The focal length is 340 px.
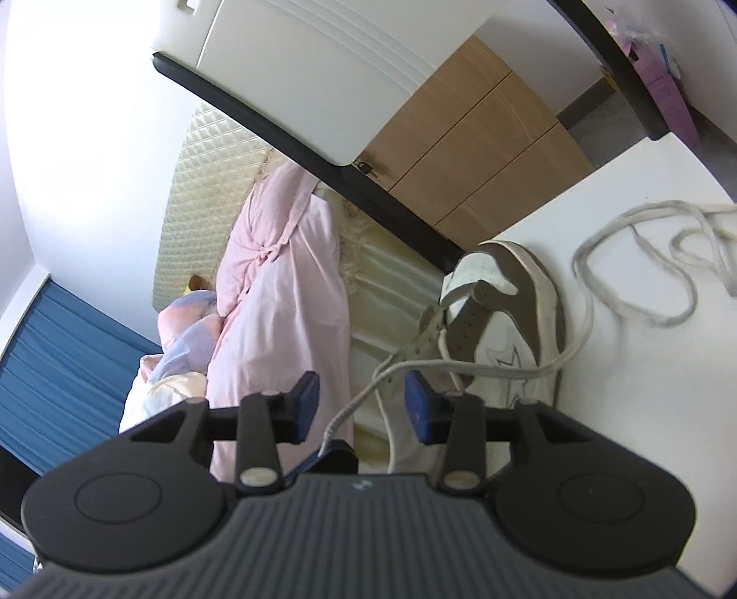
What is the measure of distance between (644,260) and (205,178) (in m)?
1.333

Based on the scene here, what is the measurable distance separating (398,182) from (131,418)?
4.124ft

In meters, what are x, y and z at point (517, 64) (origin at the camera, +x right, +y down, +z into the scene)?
(0.483, -0.717, 0.799)

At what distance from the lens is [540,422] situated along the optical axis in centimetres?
7.8

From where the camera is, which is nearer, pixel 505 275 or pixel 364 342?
pixel 505 275

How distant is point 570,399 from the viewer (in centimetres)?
20.7

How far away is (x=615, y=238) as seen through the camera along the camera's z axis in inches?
8.84

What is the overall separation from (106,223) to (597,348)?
235.6 centimetres

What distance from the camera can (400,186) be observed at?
0.740 m

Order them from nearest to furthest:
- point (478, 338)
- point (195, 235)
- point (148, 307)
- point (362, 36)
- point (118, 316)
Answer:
point (478, 338) → point (362, 36) → point (195, 235) → point (148, 307) → point (118, 316)

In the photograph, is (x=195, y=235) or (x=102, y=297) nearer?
(x=195, y=235)

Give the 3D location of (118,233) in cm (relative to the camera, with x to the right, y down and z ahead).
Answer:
(-151.1, -40.0, 173.3)

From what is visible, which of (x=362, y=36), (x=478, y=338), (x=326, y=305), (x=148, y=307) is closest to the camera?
(x=478, y=338)

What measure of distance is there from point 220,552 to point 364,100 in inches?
14.12

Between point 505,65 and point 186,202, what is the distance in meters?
1.289

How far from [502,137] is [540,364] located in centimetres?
55.6

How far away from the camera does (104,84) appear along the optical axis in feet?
3.173

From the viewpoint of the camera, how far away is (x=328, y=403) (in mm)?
555

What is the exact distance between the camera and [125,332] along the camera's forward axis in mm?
2812

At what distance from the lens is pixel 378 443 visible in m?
0.577

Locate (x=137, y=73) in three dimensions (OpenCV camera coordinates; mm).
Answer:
(-894, -900, 940)

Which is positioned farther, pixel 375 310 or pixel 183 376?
pixel 183 376

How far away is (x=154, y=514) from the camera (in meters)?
0.038
